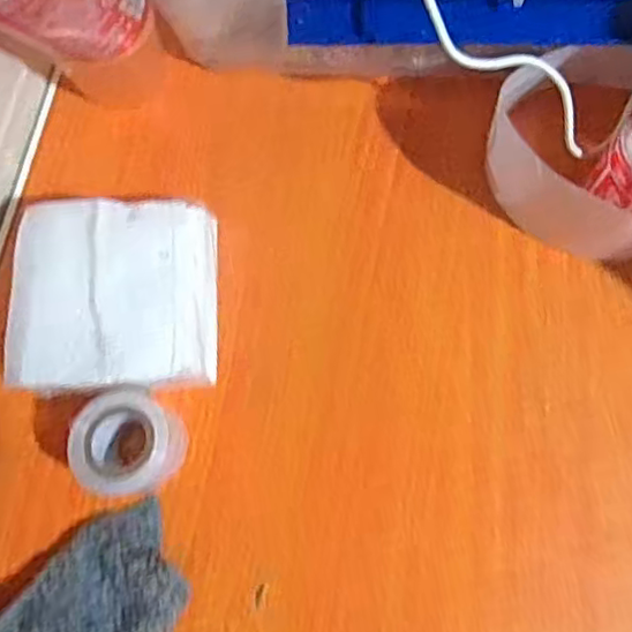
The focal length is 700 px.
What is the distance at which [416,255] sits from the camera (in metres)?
0.406

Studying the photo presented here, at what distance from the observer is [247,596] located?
1.242 feet

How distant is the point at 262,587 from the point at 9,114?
11.45 inches

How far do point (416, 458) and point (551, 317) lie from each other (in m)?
0.108

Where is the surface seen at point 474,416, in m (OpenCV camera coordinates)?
(0.087, 0.053, 0.389)

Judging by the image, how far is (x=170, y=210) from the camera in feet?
1.268

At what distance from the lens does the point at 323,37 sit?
350 mm

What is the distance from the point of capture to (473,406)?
0.390m

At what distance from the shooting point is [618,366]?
386 millimetres

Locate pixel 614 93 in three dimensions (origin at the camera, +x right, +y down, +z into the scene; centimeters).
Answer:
(18.3, -13.4, 39.8)

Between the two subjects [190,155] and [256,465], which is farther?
[190,155]

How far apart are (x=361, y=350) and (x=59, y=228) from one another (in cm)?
17.0

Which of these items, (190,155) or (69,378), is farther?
(190,155)

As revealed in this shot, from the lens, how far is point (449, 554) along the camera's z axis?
0.376 metres

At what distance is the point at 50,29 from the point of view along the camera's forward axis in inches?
13.12

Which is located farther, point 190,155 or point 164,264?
point 190,155

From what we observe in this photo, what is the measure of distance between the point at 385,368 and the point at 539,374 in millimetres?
85

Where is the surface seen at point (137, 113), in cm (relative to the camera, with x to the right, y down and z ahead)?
(-11.1, -12.8, 44.1)

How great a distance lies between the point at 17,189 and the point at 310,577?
27.2cm

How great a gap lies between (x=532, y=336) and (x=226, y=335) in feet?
0.557

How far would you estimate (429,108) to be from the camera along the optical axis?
1.400 ft
